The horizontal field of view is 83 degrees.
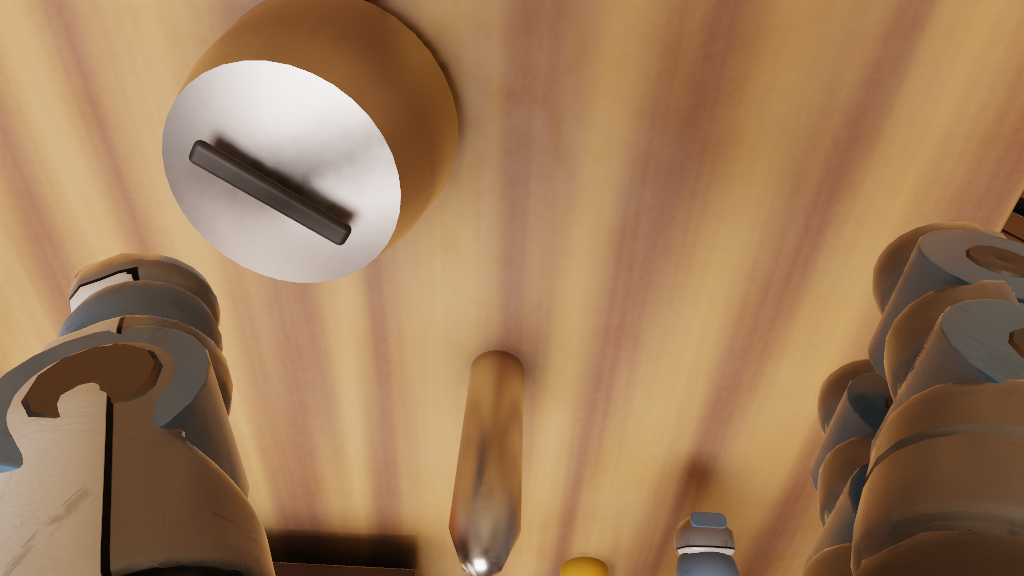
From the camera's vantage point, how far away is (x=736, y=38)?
0.545 feet

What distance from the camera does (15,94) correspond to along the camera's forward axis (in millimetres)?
182

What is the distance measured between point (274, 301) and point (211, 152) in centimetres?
10.4

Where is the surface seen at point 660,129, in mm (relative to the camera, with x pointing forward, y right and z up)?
(181, 46, 49)

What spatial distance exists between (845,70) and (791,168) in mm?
31

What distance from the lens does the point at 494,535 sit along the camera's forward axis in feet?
0.547

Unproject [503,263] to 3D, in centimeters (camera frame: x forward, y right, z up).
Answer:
(20.9, -0.3, 0.9)

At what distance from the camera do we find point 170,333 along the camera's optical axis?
8.4 centimetres

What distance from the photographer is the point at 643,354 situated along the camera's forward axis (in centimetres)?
23.0

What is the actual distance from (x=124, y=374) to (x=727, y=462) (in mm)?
247

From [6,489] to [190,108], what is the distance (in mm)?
93

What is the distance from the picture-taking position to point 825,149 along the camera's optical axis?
183 mm

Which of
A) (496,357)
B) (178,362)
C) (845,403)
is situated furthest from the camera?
(496,357)

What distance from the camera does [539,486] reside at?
10.83 inches

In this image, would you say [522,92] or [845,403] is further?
[522,92]

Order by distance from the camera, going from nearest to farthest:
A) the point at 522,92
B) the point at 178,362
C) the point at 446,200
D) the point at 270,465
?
the point at 178,362, the point at 522,92, the point at 446,200, the point at 270,465

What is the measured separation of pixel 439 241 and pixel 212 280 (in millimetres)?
88

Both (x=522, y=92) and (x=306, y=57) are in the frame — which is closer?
(x=306, y=57)

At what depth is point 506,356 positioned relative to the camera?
0.229 meters

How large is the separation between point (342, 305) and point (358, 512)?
0.414 feet

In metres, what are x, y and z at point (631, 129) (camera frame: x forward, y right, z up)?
(0.181, 0.037, 0.049)

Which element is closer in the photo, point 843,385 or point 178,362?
point 178,362

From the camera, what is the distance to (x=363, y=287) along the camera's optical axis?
0.711 feet
